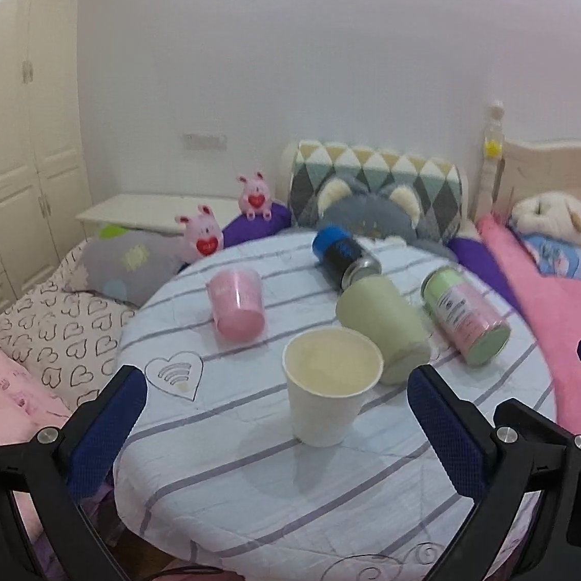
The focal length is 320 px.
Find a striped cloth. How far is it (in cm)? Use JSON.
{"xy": [214, 481], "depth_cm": 20.8}
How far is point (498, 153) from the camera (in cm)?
93.4
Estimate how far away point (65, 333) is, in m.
0.922
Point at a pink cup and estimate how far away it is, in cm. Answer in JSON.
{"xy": [234, 289], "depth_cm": 34.9}
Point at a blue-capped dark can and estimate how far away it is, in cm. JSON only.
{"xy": [346, 262], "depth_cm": 41.9}
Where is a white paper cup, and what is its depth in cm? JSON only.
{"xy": [331, 366], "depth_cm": 25.5}
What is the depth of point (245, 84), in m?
1.201
